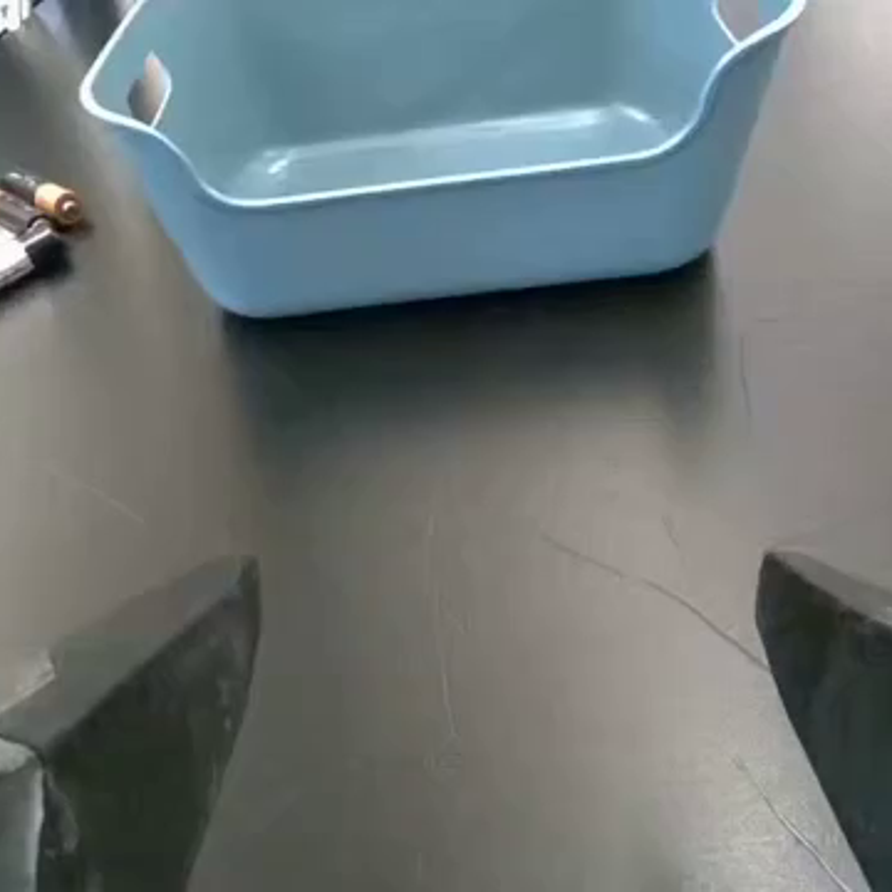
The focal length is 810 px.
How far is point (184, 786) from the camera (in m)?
0.08
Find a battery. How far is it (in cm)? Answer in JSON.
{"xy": [55, 199], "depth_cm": 33.7}
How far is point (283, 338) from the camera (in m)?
0.27
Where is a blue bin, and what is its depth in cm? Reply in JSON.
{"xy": [402, 149], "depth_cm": 35.1}
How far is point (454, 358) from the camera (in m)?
0.26
